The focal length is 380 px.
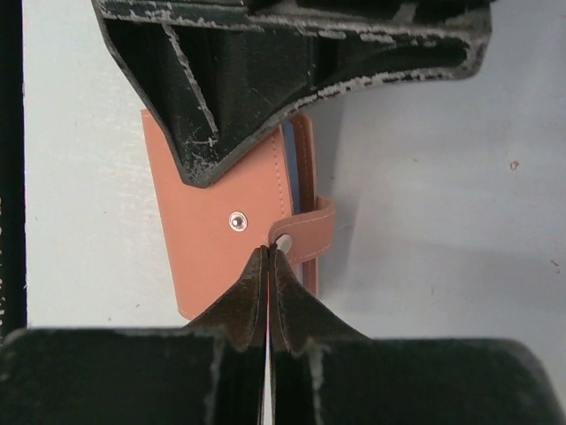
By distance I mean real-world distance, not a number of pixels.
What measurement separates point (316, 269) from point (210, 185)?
2.83 inches

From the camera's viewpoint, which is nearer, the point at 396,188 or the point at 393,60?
the point at 393,60

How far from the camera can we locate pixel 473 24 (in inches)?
3.02

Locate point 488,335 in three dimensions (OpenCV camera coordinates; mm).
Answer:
(112, 67, 209)

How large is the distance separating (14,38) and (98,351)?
0.218 m

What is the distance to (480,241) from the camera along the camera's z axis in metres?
0.196

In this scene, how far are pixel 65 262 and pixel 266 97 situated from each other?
168 millimetres

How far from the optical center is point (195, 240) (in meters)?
0.171

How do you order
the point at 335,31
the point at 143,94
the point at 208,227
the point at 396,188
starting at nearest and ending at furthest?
the point at 335,31 → the point at 143,94 → the point at 208,227 → the point at 396,188

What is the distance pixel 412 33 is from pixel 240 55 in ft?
0.168

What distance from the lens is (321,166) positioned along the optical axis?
19.1 cm

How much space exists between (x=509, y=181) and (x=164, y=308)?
0.638 ft

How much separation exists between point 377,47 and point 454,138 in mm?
109

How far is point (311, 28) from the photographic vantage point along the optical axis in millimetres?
83

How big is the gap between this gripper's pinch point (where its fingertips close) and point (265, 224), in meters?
0.014

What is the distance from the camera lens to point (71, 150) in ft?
0.645

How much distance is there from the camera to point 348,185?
0.631 ft

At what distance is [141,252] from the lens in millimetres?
209

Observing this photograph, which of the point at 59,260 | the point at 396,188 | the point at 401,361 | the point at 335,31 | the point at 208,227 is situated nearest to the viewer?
the point at 401,361

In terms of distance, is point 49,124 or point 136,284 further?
point 136,284

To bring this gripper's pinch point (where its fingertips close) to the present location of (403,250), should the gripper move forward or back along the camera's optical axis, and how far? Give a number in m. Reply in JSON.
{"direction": "forward", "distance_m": 0.050}

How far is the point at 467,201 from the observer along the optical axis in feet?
0.625

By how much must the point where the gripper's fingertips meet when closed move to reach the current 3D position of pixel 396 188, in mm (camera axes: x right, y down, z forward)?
(62, -29, 42)

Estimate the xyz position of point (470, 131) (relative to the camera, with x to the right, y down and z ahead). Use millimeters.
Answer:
(89, -38, 182)

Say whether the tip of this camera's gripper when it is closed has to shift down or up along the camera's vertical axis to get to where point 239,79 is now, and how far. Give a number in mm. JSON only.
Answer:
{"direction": "up", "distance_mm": 57}

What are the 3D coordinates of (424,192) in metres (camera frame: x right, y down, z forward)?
(0.070, -0.010, 0.191)

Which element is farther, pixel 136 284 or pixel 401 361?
pixel 136 284
